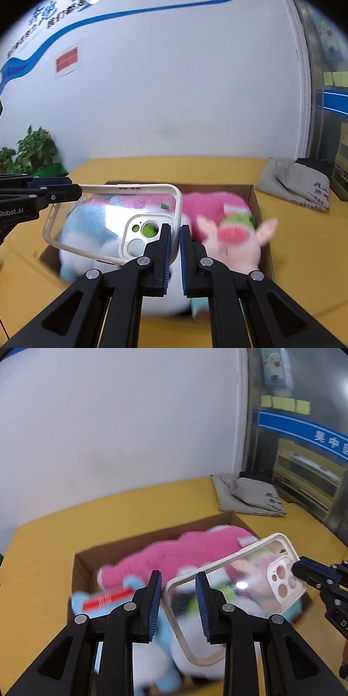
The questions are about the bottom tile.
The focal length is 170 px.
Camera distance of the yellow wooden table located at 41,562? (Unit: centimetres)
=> The z-distance from the camera to the yellow wooden table located at 41,562 is 41 cm.
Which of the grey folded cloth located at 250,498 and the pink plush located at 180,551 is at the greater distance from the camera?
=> Comparing how far the grey folded cloth located at 250,498 and the pink plush located at 180,551 are from the camera, the farther is the grey folded cloth.
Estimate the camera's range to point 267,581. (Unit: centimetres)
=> In this image, the depth of point 267,581 is roughly 14 cm.
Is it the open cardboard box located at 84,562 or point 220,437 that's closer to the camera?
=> Of the open cardboard box located at 84,562 and point 220,437, the camera is closer to the open cardboard box located at 84,562.
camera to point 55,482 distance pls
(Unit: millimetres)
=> The depth of point 55,482 is 593 mm.
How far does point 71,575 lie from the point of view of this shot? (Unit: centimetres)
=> The camera is separated from point 71,575 by 38 cm.
